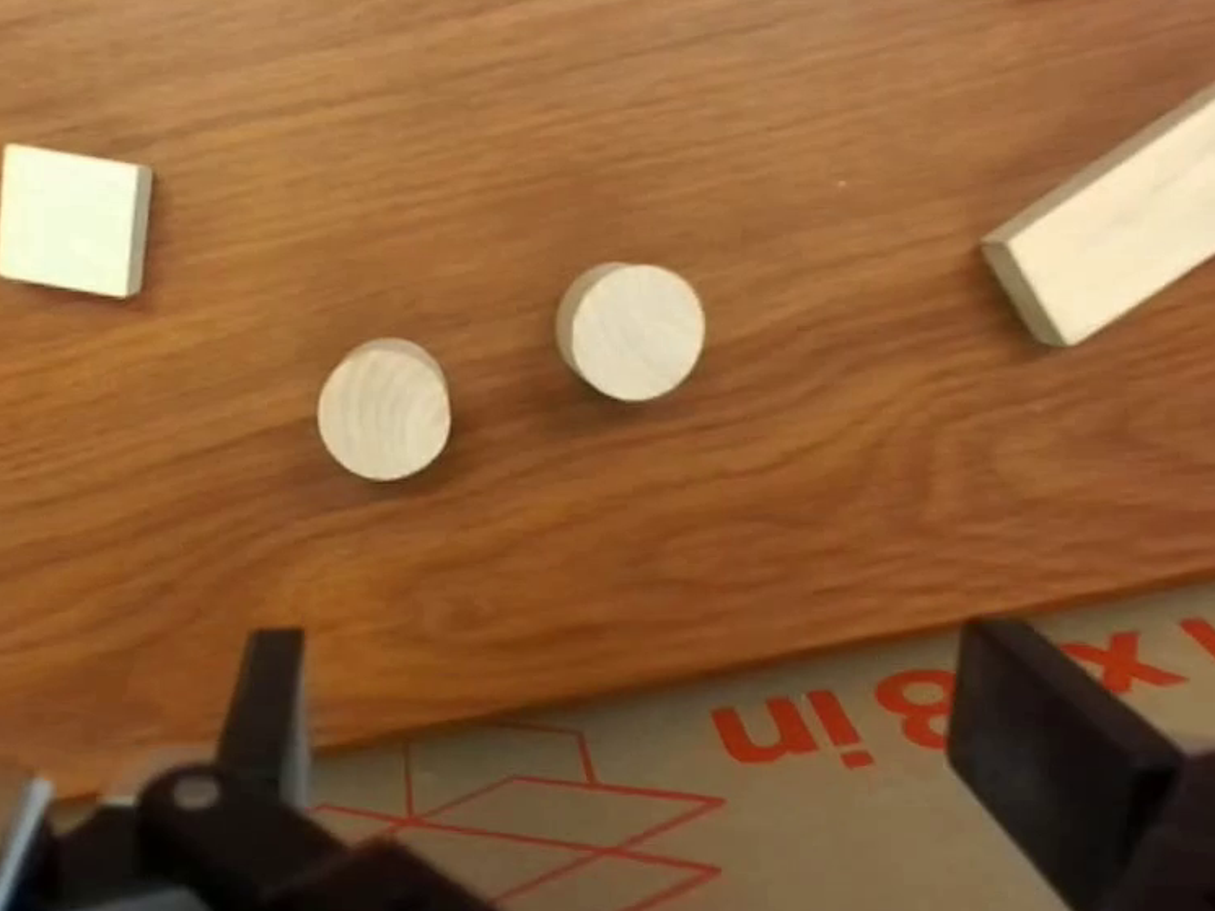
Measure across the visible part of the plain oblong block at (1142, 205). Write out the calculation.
True size ≈ 3.1 cm
Opposite edges: (1109, 154), (1186, 271)
Apparent size = √((1186 - 1109)² + (271 - 154)²) = 140 px
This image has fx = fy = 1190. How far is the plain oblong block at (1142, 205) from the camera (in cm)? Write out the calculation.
Depth = focal length · true size / apparent size = 1190 · 3.1 / 140 = 26.4 cm
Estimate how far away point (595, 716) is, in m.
0.30
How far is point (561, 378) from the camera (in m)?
0.29
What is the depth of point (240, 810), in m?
0.11
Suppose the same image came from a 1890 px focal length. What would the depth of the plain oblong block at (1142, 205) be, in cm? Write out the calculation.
Depth = focal length · true size / apparent size = 1890 · 3.1 / 140 = 41.9 cm
